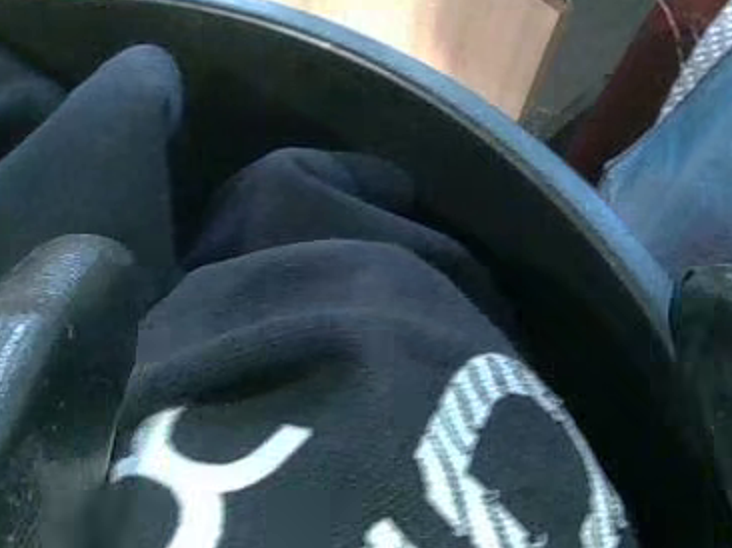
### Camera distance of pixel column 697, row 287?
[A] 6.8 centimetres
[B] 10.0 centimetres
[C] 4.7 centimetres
B

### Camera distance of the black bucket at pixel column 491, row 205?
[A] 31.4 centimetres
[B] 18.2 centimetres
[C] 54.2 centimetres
B

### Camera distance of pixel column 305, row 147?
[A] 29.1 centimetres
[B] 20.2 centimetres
B

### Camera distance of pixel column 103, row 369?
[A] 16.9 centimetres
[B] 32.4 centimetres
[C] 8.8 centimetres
C

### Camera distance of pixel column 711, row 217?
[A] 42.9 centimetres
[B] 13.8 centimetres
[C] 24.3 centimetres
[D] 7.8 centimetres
A

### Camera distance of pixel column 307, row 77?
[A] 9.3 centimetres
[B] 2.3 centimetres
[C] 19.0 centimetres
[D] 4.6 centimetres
C

